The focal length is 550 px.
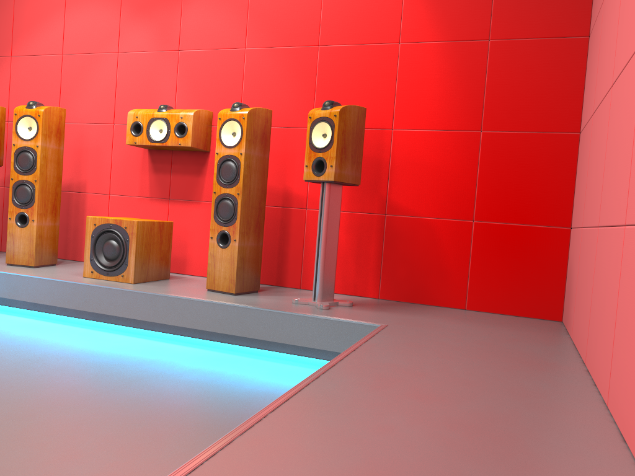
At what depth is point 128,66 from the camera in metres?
3.84

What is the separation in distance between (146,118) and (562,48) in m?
2.48

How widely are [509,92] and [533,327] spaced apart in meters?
1.27

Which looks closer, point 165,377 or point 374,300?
point 165,377

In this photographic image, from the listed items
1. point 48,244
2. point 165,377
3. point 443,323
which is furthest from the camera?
point 48,244

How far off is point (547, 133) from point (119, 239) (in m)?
2.43

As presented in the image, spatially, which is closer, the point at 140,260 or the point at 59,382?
the point at 59,382

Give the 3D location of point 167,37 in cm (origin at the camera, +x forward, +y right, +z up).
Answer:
(373, -102, 136)

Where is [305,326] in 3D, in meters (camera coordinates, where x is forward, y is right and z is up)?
(2.57, -0.06, -0.42)

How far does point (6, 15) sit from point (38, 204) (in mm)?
1790

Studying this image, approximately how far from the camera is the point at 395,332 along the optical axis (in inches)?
91.0

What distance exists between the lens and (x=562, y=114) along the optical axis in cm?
291

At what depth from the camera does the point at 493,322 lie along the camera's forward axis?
2742 millimetres

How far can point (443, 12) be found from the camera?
10.2 ft

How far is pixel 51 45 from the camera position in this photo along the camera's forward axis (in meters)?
4.07

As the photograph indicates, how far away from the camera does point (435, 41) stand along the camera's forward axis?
10.3 ft

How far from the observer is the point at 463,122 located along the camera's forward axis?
308 centimetres

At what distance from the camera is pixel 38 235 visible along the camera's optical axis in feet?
11.4

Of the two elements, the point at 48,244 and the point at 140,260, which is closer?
the point at 140,260

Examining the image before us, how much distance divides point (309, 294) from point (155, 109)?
1.57m

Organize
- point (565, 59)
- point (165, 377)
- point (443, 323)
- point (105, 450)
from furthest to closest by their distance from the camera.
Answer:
point (565, 59), point (443, 323), point (165, 377), point (105, 450)

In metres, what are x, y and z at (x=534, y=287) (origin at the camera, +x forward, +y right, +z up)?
(2.96, 1.17, -0.27)

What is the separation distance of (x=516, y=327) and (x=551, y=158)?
94 centimetres
